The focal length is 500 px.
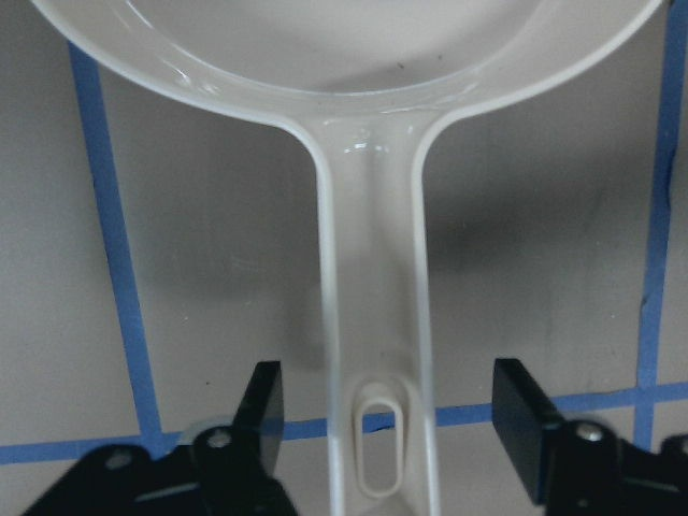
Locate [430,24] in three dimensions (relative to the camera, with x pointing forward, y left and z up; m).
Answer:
(0.198, -0.031, 0.092)

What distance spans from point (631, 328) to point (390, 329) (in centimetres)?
15.9

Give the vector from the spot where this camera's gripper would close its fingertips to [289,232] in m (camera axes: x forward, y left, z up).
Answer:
(0.059, 0.039, 0.049)

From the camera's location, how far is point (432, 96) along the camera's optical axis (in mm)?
198

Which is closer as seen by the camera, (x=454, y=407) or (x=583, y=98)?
(x=583, y=98)

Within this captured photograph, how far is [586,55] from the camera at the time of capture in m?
0.17

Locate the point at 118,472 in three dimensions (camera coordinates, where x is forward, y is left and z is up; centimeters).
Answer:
(9.5, 4.4, -4.1)

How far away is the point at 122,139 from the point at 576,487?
19.8cm

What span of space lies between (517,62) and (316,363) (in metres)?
0.15

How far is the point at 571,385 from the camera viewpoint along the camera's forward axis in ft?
0.80

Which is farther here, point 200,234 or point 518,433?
point 200,234

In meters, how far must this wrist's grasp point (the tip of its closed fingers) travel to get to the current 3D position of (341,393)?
0.03

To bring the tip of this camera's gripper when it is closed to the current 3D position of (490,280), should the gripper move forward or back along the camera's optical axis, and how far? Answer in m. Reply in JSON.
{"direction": "forward", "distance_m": 0.070}

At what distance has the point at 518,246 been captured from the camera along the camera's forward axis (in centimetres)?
22.6

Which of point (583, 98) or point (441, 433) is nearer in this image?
point (583, 98)

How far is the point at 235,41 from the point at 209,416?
165mm

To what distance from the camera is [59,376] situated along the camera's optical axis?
0.23 metres

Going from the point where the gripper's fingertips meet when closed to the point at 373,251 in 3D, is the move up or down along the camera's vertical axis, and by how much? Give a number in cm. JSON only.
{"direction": "up", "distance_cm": 4.0}

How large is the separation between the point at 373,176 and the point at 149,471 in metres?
0.09

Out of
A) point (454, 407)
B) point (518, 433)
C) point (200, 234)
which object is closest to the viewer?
point (518, 433)

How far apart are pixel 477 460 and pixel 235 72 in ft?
0.70

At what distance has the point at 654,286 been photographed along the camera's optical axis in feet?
0.77

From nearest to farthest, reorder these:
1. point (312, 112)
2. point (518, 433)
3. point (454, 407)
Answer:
point (518, 433) < point (312, 112) < point (454, 407)

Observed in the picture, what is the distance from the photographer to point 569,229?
22.5cm

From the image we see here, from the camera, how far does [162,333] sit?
0.739 feet

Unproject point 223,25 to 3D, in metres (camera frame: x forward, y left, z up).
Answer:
(0.192, 0.050, 0.089)

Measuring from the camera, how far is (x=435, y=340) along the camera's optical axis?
234 millimetres
